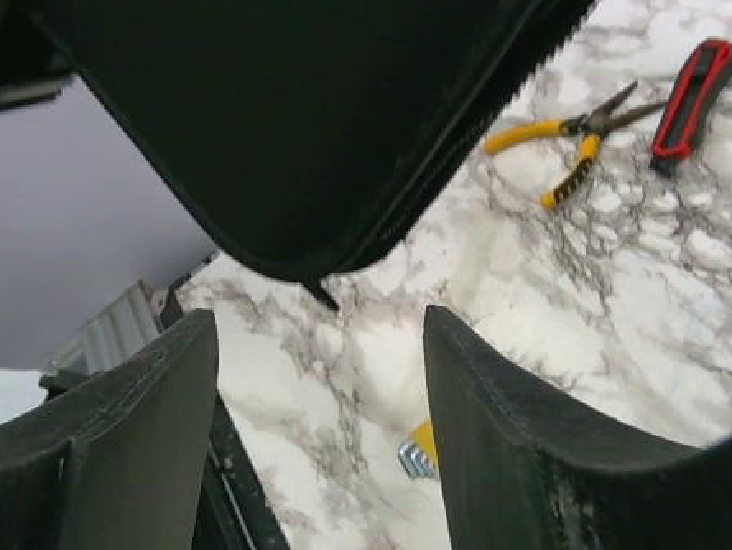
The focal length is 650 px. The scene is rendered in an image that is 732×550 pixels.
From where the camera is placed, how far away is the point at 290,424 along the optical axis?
0.540m

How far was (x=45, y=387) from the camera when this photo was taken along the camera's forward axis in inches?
17.61

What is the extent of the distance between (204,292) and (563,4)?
655mm

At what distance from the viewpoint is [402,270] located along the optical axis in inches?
23.08

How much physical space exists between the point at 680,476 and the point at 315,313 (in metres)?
0.567

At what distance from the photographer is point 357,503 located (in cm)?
47.1

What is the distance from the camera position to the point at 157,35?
111 millimetres

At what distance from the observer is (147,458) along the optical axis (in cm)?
9.4

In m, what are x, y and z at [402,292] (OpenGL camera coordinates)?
(0.031, -0.015, -0.571)

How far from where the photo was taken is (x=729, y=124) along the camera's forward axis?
1.705 feet

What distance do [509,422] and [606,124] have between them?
1.790 feet

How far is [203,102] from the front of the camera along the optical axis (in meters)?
0.110

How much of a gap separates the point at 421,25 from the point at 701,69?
0.557 metres

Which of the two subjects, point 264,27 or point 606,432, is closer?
point 606,432

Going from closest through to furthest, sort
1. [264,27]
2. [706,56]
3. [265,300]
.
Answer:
[264,27] → [706,56] → [265,300]

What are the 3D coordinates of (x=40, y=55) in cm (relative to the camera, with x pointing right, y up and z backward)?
(-9.0, 6.1, -17.1)

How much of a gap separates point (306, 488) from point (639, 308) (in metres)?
0.276

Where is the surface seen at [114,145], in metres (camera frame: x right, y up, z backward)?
(-0.264, 0.135, -0.661)

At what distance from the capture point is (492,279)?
0.536 meters

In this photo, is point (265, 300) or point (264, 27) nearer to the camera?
point (264, 27)

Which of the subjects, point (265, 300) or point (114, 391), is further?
point (265, 300)

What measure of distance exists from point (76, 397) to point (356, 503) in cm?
40.6

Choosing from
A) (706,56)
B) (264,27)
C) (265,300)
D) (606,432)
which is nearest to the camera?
(606,432)
